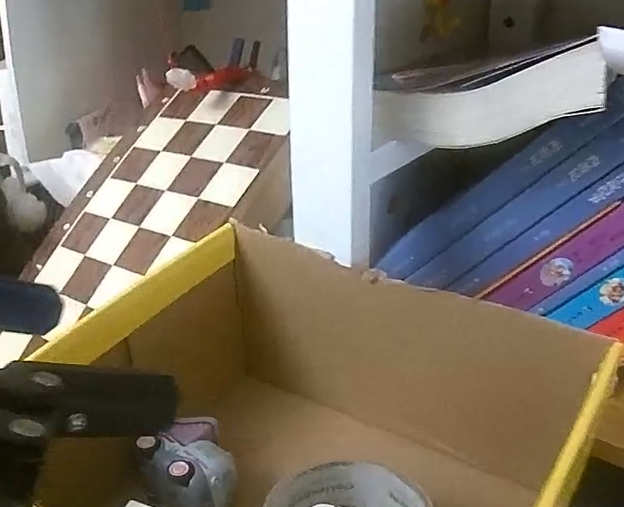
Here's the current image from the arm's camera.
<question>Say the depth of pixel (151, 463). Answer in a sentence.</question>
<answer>Relative to the camera, pixel (151, 463) sits at a depth of 33.4 cm.</answer>
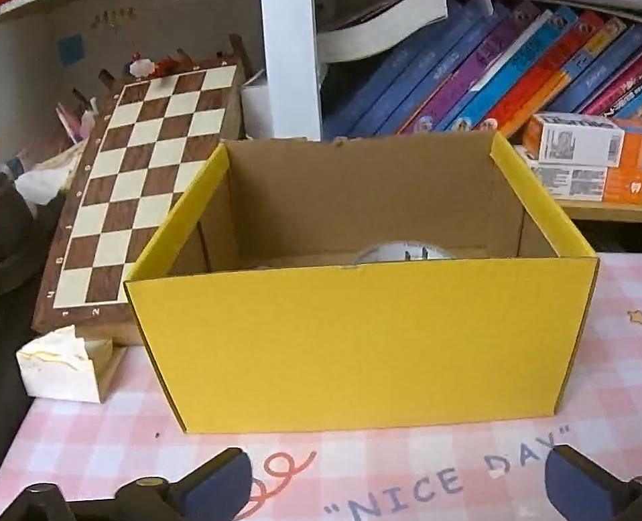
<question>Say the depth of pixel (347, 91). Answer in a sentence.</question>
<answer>Relative to the camera, pixel (347, 91) sits at a depth of 49.0 cm.</answer>
